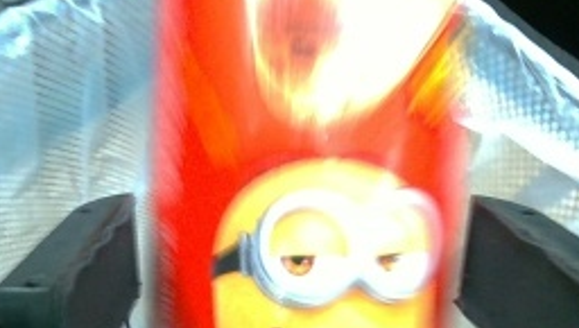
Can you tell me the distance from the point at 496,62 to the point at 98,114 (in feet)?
0.534

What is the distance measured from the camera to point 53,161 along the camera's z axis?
202 millimetres

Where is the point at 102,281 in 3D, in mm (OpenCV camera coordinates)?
(-31, 19, 78)

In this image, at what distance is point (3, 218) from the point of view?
0.186 meters

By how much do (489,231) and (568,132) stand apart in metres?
0.115

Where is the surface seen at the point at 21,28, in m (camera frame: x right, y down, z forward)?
(-0.091, -0.046, 0.165)

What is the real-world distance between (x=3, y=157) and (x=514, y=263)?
0.563 feet

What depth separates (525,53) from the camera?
19.0 centimetres

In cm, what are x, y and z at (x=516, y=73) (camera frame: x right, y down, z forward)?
(8.5, -3.4, 19.3)

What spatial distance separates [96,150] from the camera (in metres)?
0.221

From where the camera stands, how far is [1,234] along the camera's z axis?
0.609 ft

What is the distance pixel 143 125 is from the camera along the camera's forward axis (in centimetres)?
23.2

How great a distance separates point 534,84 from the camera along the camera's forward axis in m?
0.190

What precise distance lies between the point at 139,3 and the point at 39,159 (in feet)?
0.243

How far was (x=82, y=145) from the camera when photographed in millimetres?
213

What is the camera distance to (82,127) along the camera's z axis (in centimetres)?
20.6
